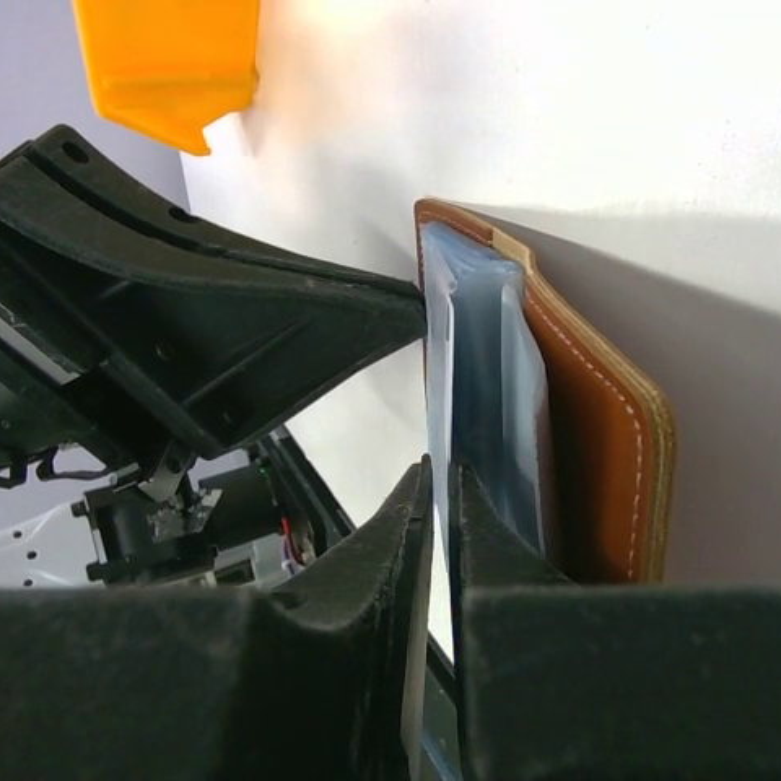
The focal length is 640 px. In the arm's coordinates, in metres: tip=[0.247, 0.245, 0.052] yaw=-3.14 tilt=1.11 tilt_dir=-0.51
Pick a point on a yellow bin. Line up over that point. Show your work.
Yellow bin: pixel (168, 64)
Spot straight below the gripper: (571, 439)
Gap right in the picture: about -0.250 m
Gap up in the picture: about 0.101 m
Picture right, in the arm's axes = (cos(yaw), sin(yaw)) = (cos(-3.14), sin(-3.14)) = (-1.000, -0.002)
Picture up, in the arm's axes = (-sin(yaw), cos(yaw)) = (0.002, -1.000)
Move = gap right * picture right + gap up * picture up = -0.250 * (-1.000, -0.002) + 0.101 * (0.002, -1.000) = (0.250, -0.101) m
Target = tip + move = (0.247, 0.245) + (0.250, -0.101) = (0.497, 0.144) m
Length of the move = sqrt(0.250^2 + (-0.101)^2) = 0.270 m
Lined up to begin with (within 0.02 m)? 0.270 >= 0.02, so no
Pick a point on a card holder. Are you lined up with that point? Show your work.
Card holder: pixel (610, 414)
Spot straight below the gripper: (571, 439)
Gap right in the picture: about 0.040 m
Gap up in the picture: about 0.030 m
Picture right, in the arm's axes = (cos(yaw), sin(yaw)) = (cos(-3.14), sin(-3.14)) = (-1.000, -0.002)
Picture up, in the arm's axes = (-sin(yaw), cos(yaw)) = (0.002, -1.000)
Move = gap right * picture right + gap up * picture up = 0.040 * (-1.000, -0.002) + 0.030 * (0.002, -1.000) = (-0.040, -0.030) m
Target = tip + move = (0.247, 0.245) + (-0.040, -0.030) = (0.207, 0.215) m
Length of the move = sqrt((-0.040)^2 + (-0.030)^2) = 0.050 m
Lined up (within 0.02 m)? 0.050 >= 0.02, so no
